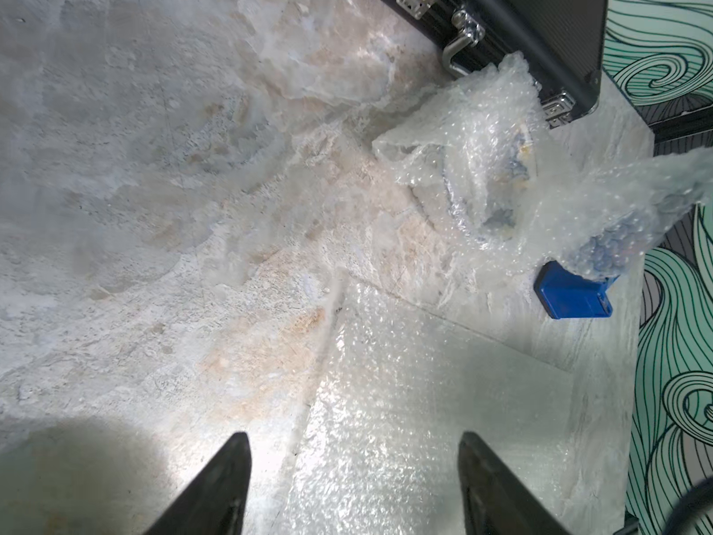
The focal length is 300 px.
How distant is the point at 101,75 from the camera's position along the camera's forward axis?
0.17 m

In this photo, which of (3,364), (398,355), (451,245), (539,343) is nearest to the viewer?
(3,364)

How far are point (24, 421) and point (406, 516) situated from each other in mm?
288

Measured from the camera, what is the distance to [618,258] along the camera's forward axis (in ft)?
1.02

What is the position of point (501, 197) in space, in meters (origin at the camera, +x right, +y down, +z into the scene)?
(0.118, -0.054, 0.246)

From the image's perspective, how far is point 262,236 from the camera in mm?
213

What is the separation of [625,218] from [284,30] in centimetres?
33.8

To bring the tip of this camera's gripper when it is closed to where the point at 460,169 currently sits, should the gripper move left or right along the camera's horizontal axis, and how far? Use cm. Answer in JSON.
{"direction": "right", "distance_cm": 7.9}

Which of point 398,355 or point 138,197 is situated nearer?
point 138,197

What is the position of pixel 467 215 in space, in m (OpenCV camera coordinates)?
(0.086, -0.038, 0.235)

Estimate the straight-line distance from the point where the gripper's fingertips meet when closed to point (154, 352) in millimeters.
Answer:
150

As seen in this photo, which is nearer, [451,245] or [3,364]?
[3,364]

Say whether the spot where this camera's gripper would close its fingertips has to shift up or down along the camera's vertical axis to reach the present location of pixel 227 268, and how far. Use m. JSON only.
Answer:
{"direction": "up", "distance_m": 0.051}

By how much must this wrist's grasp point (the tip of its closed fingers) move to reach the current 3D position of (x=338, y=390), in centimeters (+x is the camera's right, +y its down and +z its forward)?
(-1.4, 4.1, 14.5)

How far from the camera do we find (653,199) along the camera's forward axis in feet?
0.90

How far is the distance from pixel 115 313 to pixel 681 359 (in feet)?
2.86

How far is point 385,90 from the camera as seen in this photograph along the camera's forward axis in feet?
0.88

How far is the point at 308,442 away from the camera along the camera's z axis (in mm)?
227

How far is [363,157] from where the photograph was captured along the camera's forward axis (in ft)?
0.84

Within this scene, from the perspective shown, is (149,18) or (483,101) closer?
(149,18)

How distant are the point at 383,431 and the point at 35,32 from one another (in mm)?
334

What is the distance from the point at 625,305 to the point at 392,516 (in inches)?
21.74

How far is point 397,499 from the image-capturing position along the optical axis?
10.60 inches

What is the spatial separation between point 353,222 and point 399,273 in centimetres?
6.1

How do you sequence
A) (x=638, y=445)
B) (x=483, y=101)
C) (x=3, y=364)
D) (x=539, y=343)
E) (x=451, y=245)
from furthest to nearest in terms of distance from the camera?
(x=638, y=445), (x=539, y=343), (x=451, y=245), (x=483, y=101), (x=3, y=364)

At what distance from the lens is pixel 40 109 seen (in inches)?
6.19

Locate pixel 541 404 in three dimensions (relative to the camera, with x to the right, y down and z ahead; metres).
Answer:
(0.244, 0.169, 0.395)
